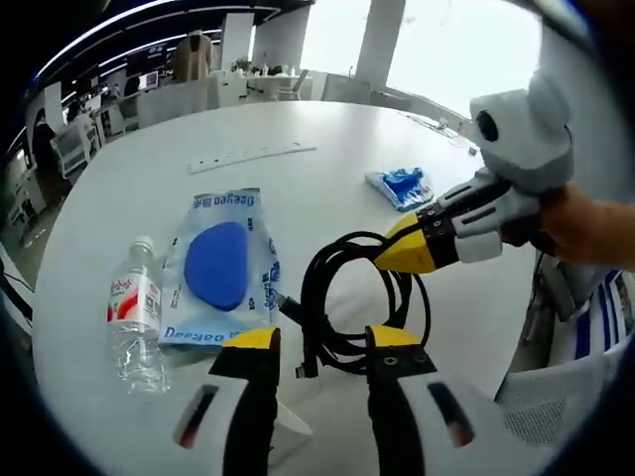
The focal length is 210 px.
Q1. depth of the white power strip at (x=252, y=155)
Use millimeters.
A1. Around 405 mm

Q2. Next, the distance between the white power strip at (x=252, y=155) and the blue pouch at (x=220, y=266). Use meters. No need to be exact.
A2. Around 0.29 m

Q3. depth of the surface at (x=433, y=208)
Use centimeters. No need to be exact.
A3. Around 15 cm

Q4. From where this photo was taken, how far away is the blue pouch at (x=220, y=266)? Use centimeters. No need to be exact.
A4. Around 20 cm

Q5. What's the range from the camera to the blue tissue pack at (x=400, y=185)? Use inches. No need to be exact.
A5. Around 14 in

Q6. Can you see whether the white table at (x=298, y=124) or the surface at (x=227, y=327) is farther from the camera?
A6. The white table at (x=298, y=124)

